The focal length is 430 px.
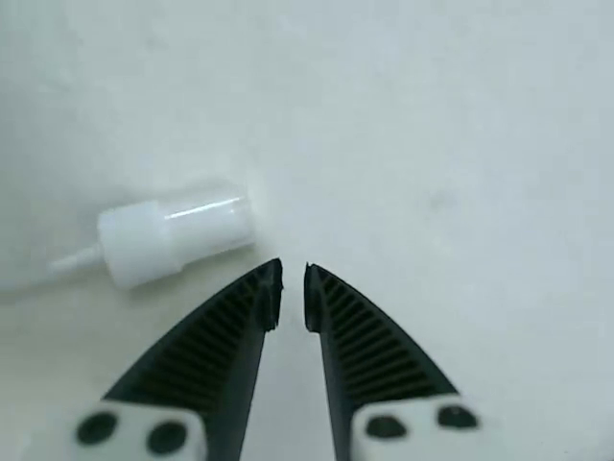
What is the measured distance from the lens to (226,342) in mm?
100

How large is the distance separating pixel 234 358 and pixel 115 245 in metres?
0.073

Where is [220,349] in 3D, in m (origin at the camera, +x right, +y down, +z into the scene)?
(-0.022, 0.027, 0.098)

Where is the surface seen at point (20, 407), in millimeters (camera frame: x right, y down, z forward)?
(-115, 69, 168)

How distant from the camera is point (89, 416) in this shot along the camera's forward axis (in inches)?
2.97

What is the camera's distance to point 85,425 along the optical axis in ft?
0.243

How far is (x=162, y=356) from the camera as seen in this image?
94 mm

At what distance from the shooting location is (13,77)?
5.93 inches

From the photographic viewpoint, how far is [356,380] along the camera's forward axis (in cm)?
9.1

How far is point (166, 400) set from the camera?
0.083m

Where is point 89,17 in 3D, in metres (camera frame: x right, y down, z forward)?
(-0.079, -0.074, 0.151)

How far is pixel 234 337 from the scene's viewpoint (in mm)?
102

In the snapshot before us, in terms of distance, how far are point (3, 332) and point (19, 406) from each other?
0.031 metres

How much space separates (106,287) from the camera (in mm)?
168

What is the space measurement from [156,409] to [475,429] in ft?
0.186

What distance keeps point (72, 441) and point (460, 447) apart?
0.064m

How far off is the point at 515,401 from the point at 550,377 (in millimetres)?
25
